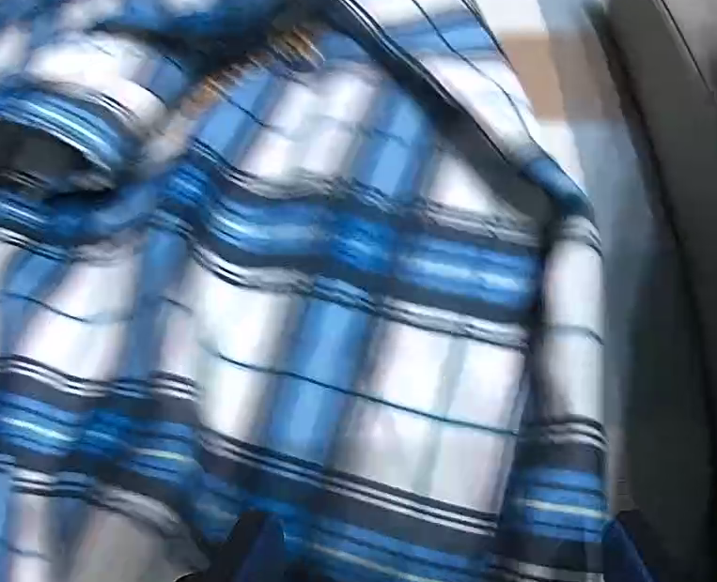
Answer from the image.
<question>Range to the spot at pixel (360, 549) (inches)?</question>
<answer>6.2 in</answer>
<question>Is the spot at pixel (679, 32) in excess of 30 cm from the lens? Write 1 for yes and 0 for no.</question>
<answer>0</answer>
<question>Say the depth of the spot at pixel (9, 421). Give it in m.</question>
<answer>0.198 m</answer>
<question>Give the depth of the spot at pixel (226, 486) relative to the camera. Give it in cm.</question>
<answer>17.4 cm</answer>
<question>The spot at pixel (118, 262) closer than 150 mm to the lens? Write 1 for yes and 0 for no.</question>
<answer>0</answer>
